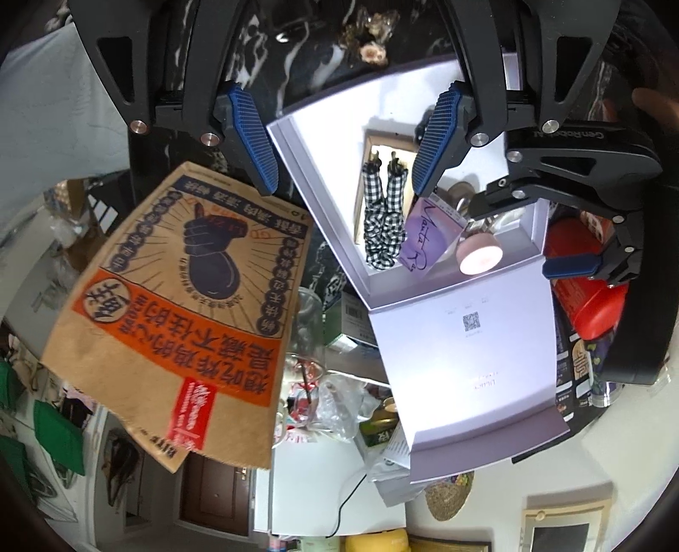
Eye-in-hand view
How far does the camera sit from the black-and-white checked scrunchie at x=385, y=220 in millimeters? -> Estimated at 209 mm.
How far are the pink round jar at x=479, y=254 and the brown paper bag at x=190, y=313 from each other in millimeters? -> Estimated: 252 mm.
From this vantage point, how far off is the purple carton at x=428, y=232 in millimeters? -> That's 240 mm.
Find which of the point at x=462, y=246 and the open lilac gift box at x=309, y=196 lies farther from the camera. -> The point at x=462, y=246, it's more distant.
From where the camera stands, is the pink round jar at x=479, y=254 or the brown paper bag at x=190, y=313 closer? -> The brown paper bag is nearer the lens.
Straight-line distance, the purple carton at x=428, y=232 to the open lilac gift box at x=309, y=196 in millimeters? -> Close to 117 mm.
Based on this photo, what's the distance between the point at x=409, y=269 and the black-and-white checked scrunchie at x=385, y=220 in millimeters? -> Roughly 95 mm.
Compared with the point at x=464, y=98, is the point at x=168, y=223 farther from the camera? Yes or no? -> yes
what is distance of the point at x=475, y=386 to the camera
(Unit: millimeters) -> The depth is 266 mm.
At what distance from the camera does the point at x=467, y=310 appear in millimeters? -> About 266 mm.
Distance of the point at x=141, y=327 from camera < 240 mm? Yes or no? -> yes
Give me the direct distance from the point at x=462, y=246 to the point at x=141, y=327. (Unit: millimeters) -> approx 275 mm
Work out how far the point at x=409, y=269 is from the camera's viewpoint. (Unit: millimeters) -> About 285 mm from the camera.
